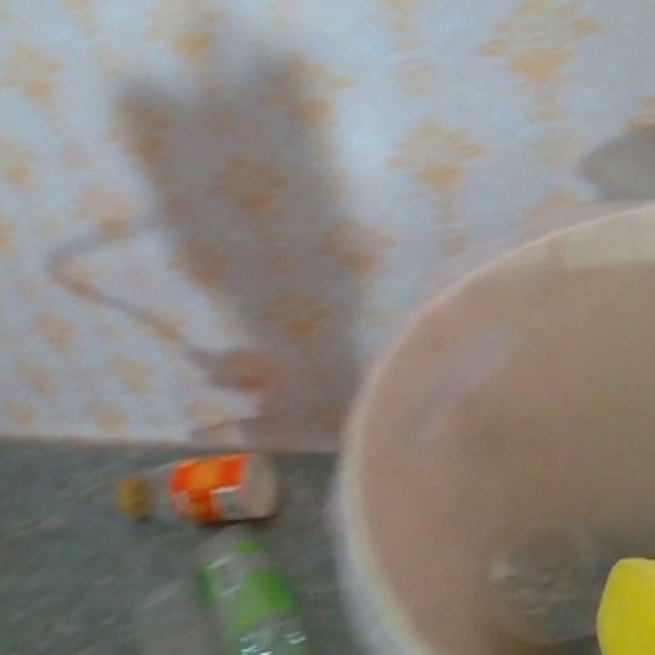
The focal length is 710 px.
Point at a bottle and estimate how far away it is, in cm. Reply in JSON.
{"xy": [246, 587], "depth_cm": 52.4}
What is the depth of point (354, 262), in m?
0.544
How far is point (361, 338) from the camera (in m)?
0.590
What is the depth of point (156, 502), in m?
0.687
